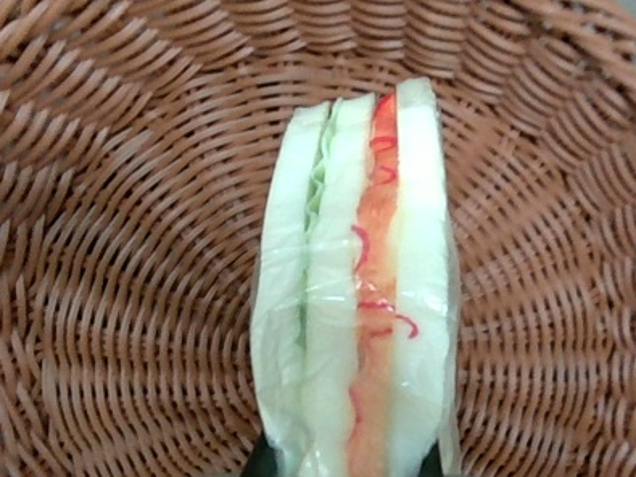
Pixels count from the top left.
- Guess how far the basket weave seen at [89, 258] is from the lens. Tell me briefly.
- The basket weave seen at [89, 258] lies at roughly 240 millimetres from the camera.
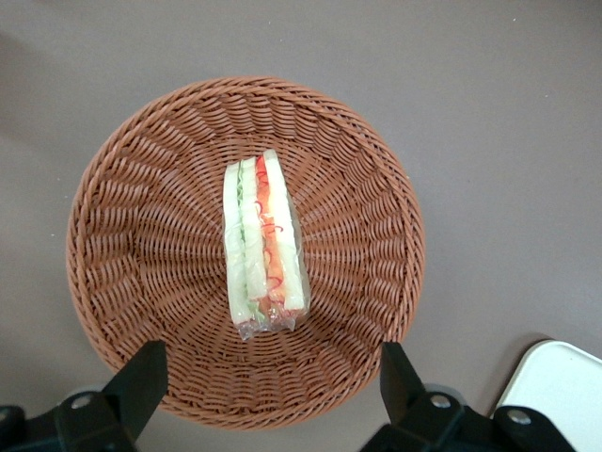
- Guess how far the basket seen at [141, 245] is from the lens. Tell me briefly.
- The basket seen at [141, 245] lies at roughly 334 millimetres from the camera.
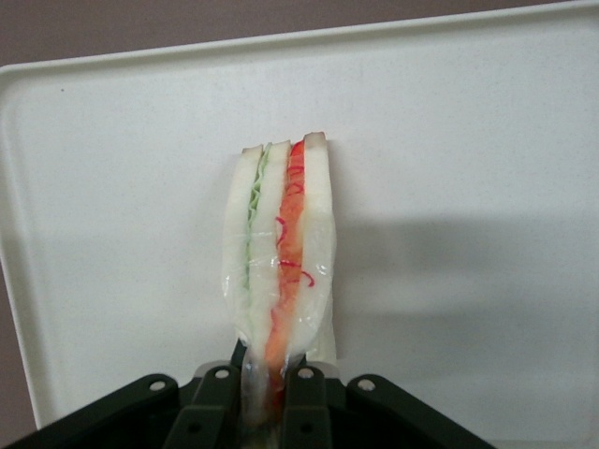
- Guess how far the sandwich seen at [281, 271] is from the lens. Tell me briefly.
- The sandwich seen at [281, 271] lies at roughly 140 millimetres from the camera.
